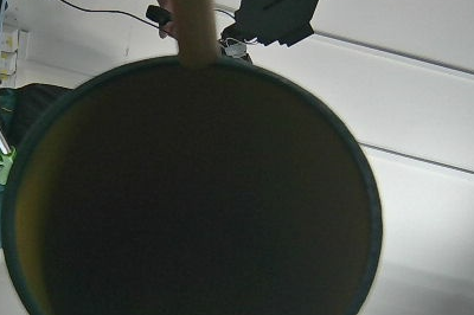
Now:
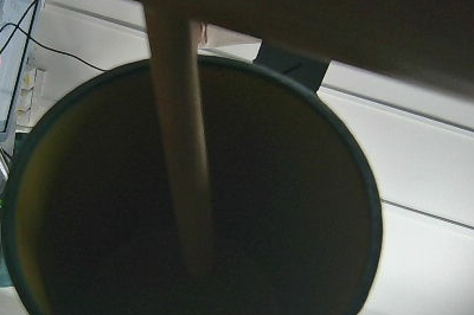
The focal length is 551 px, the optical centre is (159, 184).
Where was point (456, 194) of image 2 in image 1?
[452, 138]
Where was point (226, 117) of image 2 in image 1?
moved
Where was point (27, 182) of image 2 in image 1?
on the gripper
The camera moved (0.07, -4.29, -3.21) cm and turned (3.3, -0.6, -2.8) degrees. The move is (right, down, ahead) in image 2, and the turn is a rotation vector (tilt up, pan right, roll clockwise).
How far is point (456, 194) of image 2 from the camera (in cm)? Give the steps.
Match in image 1: (452, 138)
Lens distortion: small
With the camera's turn undone = (452, 138) rotated by (-3.3, 0.6, 2.8) degrees = (460, 184)
Parallax in y = 184 − 194 = -10 px
Pixels from centre = 184 − 184 = 0 px
Depth = (focal length × move down − pixels from centre × move ahead) / parallax = (551 × (-4.29) − 0 × (-3.21)) / (-10) = (-2363.79 − 0) / (-10) = -2363.79 / (-10) = 236.4 cm
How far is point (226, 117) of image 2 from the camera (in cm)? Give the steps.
Match in image 1: it moved, so can't triangulate
Depth by eye ≈ 13.5 cm
